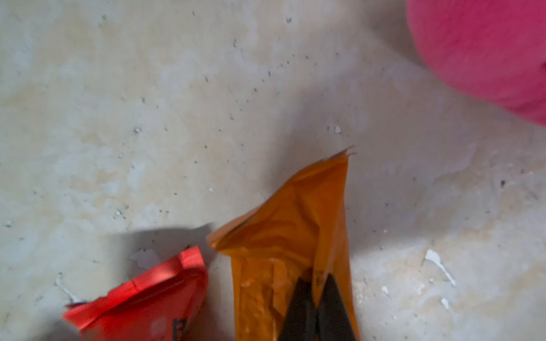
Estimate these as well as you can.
Please tell me the depth of the spot at pixel (119, 0) as seen from the camera. Report lengths in mm.
=> Approximately 137 mm
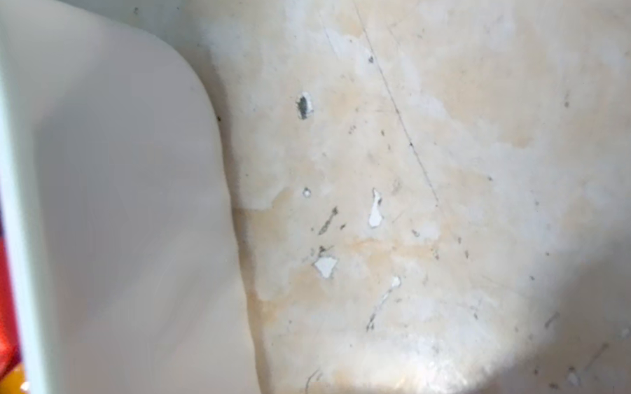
Please tell me the depth of the spot at pixel (10, 287) as seen from the camera. Report lengths in mm.
=> Approximately 114 mm
